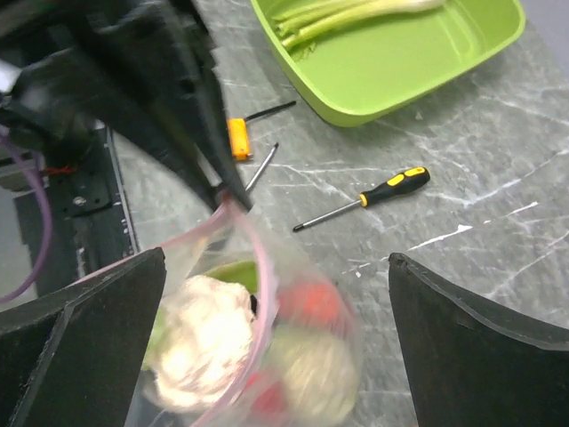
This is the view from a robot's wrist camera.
In a straight line, how far is the screwdriver at pixel (413,178) from the fingertips?
=> I estimate 0.409 metres.
What distance is the bag at pixel (244,306) from the camera at?
=> The depth is 0.315 metres.
The bag at pixel (244,306) sideways from the fingers: how far?
=> Maybe 0.031 metres left.
